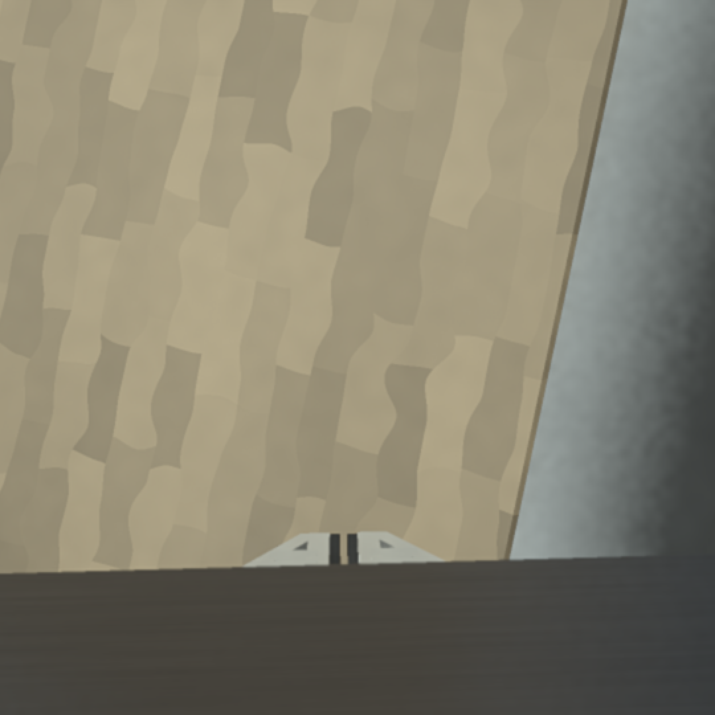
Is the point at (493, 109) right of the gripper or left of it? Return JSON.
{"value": "right"}
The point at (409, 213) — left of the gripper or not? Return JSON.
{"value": false}
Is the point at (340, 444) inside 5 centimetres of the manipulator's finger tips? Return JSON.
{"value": false}
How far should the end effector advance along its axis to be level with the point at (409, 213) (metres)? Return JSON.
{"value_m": 0.130}
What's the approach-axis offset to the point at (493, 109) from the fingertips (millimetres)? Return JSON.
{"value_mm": 133}
